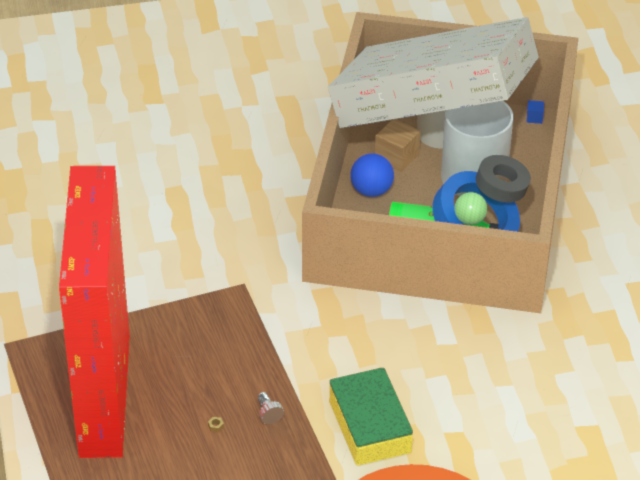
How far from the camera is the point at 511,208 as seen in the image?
8.306 feet

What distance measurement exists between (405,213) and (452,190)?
0.073 meters

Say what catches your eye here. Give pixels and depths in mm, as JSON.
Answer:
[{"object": "sponge", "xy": [370, 416], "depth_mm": 2321}]

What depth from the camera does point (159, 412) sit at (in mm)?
2372

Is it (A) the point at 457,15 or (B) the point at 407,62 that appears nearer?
(B) the point at 407,62

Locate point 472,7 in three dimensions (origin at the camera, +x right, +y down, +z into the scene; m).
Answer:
(0.221, -0.337, 2.934)

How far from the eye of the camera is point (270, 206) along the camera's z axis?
262.9cm

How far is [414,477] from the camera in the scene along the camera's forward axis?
2288 mm

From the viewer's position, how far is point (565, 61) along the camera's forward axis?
265.7 centimetres

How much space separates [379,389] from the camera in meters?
2.350

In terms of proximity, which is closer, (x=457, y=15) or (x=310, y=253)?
(x=310, y=253)

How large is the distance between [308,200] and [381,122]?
1.049 ft

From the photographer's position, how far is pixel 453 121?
263.8 centimetres

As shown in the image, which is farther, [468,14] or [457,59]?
[468,14]

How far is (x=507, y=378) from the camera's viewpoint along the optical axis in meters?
2.417

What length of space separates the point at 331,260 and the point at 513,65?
13.13 inches

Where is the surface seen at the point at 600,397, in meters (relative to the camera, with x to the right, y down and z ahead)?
(0.332, 0.187, 2.396)

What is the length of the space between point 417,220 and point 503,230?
0.104 m
